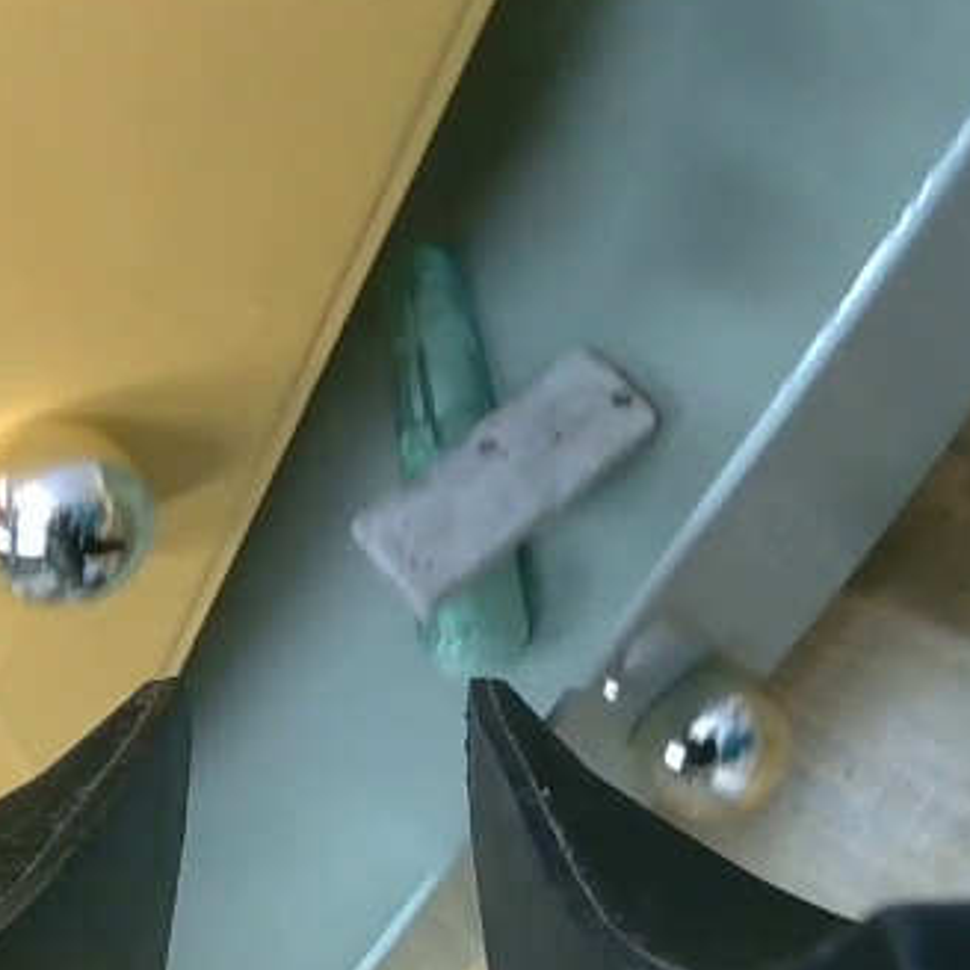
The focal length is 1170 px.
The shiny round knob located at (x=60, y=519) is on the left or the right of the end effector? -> left
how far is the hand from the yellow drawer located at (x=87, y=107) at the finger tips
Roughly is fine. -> 76 mm
